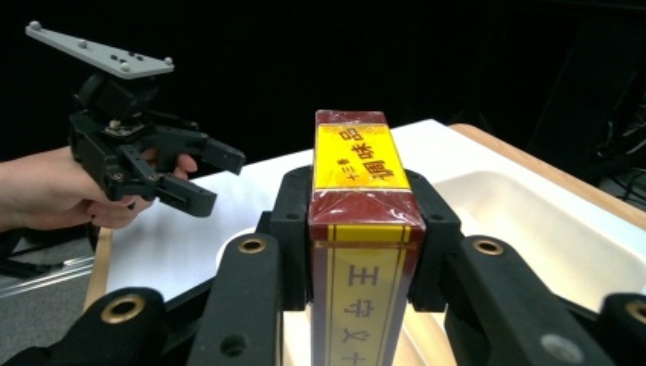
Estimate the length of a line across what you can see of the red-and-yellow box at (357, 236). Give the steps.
Physical size ≈ 2.5 cm
Opposite edges: (312, 238), (423, 235)
Size in the image = √((423 - 312)² + (238 - 235)²) = 111 px
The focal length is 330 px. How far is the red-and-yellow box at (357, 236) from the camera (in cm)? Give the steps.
Depth = focal length × physical size / size in the image = 330 × 2.5 / 111 = 7.4 cm
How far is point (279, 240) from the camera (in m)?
0.079
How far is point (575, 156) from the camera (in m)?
1.320
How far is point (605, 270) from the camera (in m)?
0.207
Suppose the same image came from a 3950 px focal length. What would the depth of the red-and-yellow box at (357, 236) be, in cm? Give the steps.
Depth = focal length × physical size / size in the image = 3950 × 2.5 / 111 = 89.0 cm
